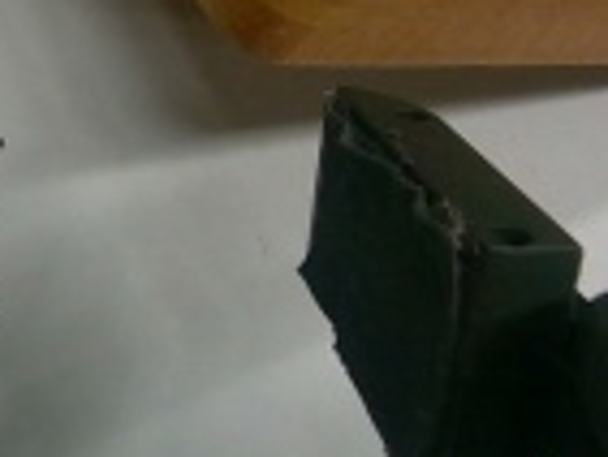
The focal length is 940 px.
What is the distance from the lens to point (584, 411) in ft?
0.263

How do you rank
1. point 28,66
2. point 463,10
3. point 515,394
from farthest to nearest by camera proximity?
point 28,66 > point 463,10 > point 515,394

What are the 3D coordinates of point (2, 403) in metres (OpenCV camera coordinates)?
(-0.042, 0.025, 0.127)

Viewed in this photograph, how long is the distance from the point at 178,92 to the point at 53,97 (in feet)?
0.076

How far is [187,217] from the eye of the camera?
0.154 meters

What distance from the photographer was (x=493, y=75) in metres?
0.199

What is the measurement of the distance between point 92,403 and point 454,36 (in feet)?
0.240

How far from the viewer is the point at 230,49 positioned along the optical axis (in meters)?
0.176

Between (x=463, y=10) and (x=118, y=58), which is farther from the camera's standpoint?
(x=118, y=58)

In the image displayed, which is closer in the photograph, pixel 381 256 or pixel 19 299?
pixel 381 256

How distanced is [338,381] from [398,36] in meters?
0.053

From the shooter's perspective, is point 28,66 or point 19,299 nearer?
point 19,299

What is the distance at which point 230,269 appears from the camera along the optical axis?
15.2cm

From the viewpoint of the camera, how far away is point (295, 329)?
0.499 feet

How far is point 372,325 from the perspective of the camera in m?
0.096

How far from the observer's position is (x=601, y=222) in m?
0.189

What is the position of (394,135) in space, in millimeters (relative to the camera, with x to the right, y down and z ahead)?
(8, -9, 95)

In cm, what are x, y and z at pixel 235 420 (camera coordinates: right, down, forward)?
(-1.1, 2.8, 14.1)

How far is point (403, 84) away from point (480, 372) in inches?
4.40

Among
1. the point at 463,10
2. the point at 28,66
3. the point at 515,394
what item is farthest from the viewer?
the point at 28,66

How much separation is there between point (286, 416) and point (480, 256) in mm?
72

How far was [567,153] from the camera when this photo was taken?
19.5 cm

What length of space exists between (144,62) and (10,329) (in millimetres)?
58
